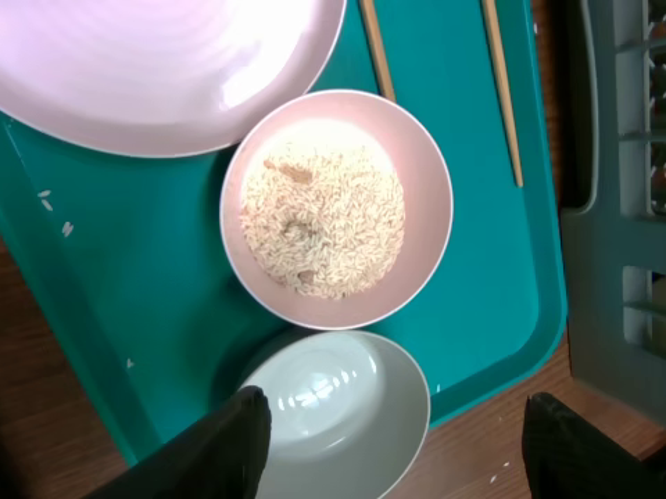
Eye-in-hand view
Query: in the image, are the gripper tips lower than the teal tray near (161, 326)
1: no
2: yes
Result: 2
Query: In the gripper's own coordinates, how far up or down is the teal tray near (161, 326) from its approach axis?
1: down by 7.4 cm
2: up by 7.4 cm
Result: 1
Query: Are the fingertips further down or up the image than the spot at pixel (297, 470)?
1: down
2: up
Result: 2
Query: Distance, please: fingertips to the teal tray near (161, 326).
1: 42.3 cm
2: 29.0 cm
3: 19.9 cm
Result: 3
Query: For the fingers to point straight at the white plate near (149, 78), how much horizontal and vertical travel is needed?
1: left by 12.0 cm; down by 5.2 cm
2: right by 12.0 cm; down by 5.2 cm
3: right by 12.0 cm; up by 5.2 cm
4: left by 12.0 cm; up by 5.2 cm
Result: 4
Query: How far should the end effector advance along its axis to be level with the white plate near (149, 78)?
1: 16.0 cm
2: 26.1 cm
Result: 1
